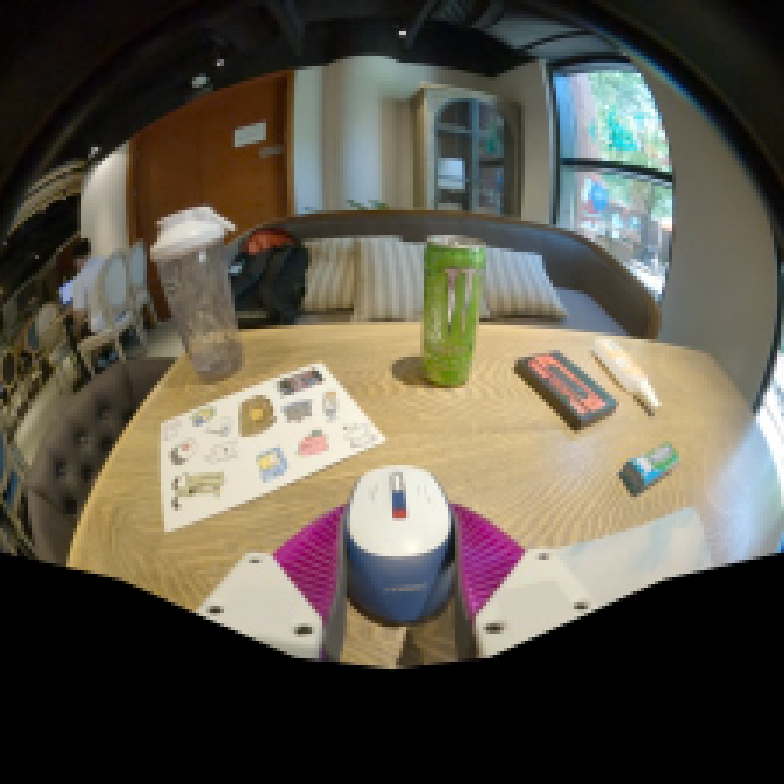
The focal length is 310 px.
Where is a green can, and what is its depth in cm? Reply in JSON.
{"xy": [456, 264], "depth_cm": 24.9}
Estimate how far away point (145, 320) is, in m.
2.363
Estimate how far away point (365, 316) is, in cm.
94.8
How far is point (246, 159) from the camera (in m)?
1.927
